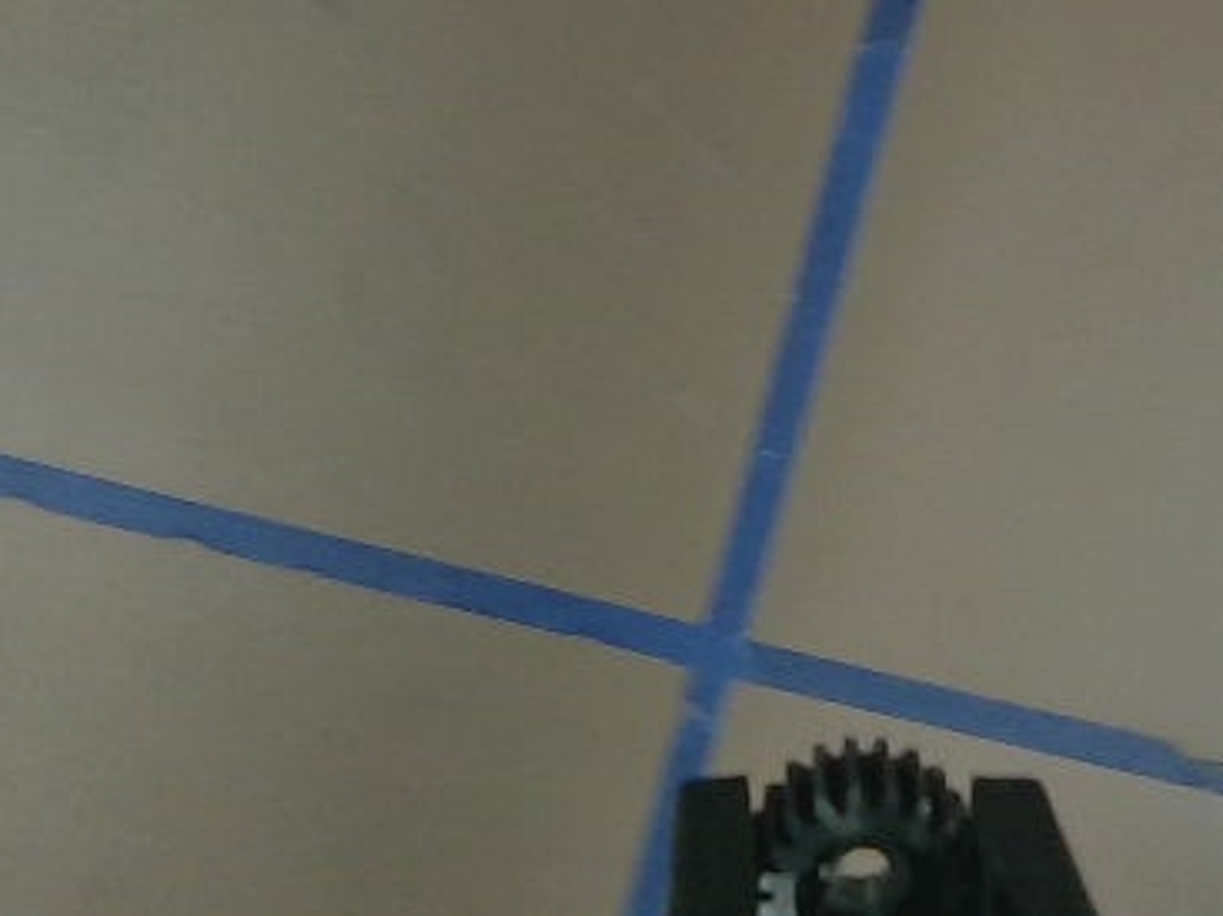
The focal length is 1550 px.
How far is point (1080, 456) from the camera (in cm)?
34.6
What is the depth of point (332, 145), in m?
0.322
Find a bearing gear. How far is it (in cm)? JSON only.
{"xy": [860, 824], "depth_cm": 14.4}
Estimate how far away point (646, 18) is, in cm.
31.9
